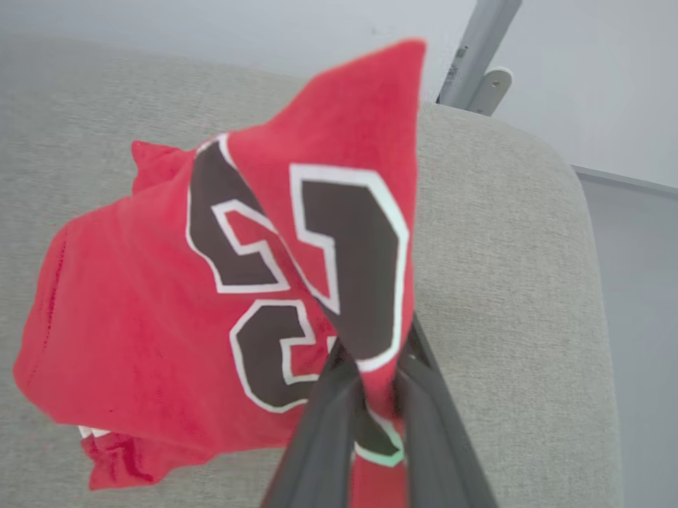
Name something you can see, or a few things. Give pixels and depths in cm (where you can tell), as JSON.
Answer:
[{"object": "garment", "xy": [202, 303]}, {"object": "metal post", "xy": [478, 49], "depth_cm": 46.7}]

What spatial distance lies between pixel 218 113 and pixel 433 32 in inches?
10.97

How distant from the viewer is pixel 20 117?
0.276 metres

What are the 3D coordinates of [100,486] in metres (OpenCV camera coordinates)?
(-0.124, 0.122, 0.189)

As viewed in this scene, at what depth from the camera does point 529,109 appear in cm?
55.8

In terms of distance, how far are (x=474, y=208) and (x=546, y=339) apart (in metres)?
0.119

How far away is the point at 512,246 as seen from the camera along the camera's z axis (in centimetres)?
28.2

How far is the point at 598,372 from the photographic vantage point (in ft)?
0.827

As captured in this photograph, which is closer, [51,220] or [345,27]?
[51,220]

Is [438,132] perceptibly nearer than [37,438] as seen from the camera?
No

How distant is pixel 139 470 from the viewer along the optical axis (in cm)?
18.6

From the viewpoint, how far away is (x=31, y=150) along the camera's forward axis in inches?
10.37

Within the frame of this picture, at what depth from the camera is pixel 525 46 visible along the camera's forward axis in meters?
0.464

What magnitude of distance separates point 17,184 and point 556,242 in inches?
16.31

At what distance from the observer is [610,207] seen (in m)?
0.703

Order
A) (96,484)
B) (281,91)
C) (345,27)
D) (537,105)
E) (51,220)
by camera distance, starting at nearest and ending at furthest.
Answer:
1. (96,484)
2. (51,220)
3. (281,91)
4. (345,27)
5. (537,105)

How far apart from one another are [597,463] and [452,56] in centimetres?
45.0

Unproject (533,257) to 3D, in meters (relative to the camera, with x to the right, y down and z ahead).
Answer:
(0.163, 0.003, 0.281)
